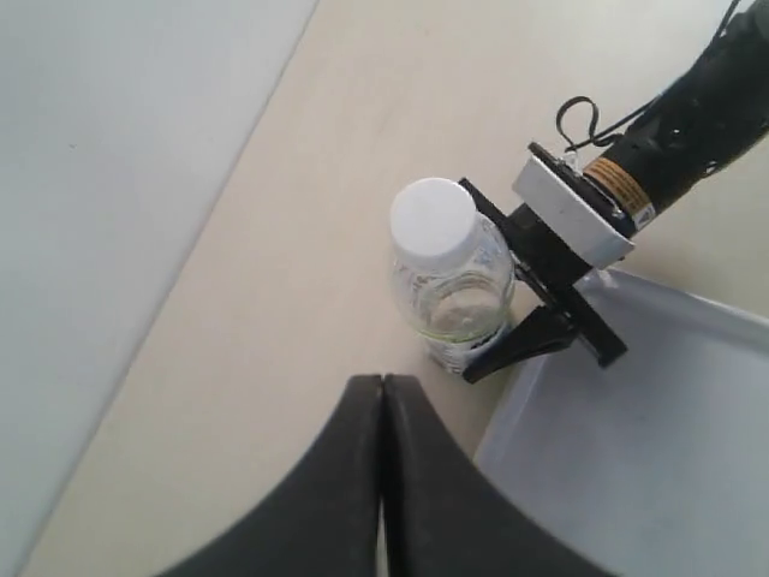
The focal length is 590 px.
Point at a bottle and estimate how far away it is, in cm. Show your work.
Pixel: (462, 302)
Edge pixels: (399, 305), (499, 231)
Size in the image = sqrt((499 - 399)**2 + (305 - 231)**2) = 124 px
Real size ~ 6.5 cm
Distance from the camera = focal length * real size / size in the image = 590 * 6.5 / 124 = 30.9 cm
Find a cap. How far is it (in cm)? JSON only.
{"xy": [433, 225], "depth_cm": 24.6}
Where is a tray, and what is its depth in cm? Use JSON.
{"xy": [649, 457], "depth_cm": 39.9}
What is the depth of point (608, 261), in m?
0.31
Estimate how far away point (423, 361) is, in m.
0.46
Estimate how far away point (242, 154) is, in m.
0.60
